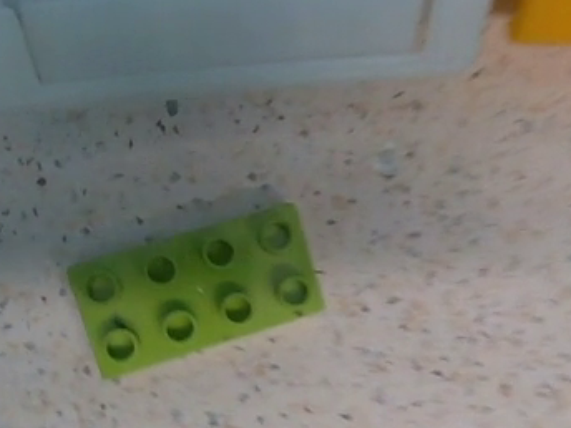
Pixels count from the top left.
Q: How wide must the gripper open to fit around the loose green lego (cm)? Number only.
A: 3.1
Q: How big is the loose green lego along its longest side (cm)? Number only.
A: 6.3
Q: depth from camera for the white container
Give it in cm. Number only.
A: 14.2
Q: I'd like the distance from the camera to the loose green lego. Give it in cm. Number only.
A: 17.4
